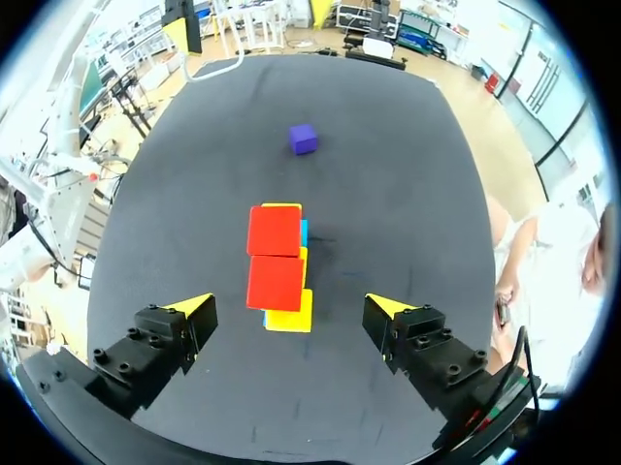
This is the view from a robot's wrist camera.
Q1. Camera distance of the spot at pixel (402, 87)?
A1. 351 millimetres

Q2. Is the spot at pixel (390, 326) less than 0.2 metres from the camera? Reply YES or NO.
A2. YES

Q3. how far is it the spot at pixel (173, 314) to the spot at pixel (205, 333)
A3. 25 millimetres

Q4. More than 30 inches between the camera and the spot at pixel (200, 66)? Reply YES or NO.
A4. YES

